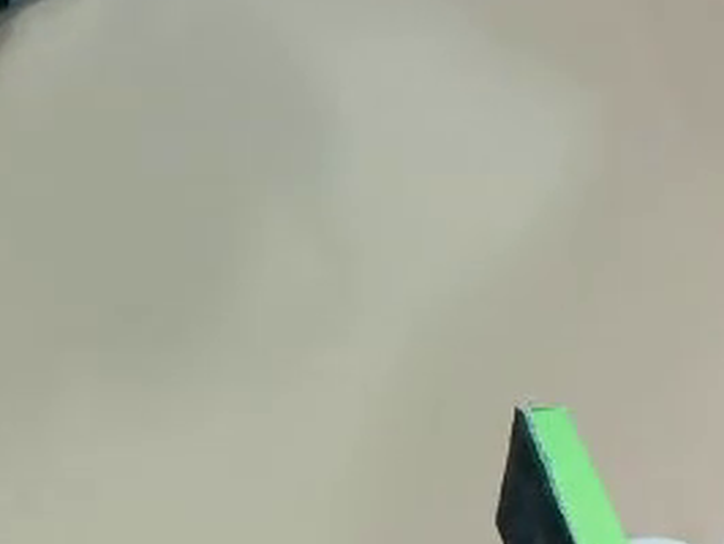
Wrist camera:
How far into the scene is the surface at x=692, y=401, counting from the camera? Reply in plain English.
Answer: In camera coordinates, the surface at x=692, y=401 has a depth of 0.473 meters.
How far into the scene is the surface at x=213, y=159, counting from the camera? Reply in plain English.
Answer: In camera coordinates, the surface at x=213, y=159 has a depth of 0.479 meters.
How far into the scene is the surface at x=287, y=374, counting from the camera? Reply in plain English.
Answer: In camera coordinates, the surface at x=287, y=374 has a depth of 0.448 meters.
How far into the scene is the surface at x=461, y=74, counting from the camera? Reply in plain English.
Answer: In camera coordinates, the surface at x=461, y=74 has a depth of 0.517 meters.
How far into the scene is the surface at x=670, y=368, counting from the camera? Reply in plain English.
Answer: In camera coordinates, the surface at x=670, y=368 has a depth of 0.478 meters.
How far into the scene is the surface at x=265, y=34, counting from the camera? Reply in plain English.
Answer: In camera coordinates, the surface at x=265, y=34 has a depth of 0.508 meters.
